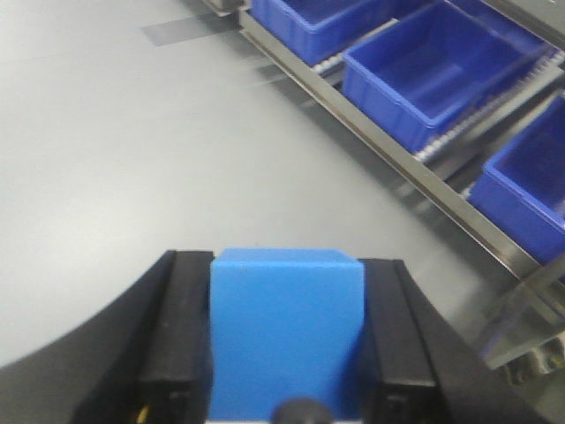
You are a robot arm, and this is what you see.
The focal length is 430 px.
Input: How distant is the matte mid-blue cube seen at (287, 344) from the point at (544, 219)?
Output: 4 feet
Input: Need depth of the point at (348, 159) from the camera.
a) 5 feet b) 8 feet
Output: a) 5 feet
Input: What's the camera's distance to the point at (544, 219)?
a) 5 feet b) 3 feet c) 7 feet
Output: b) 3 feet
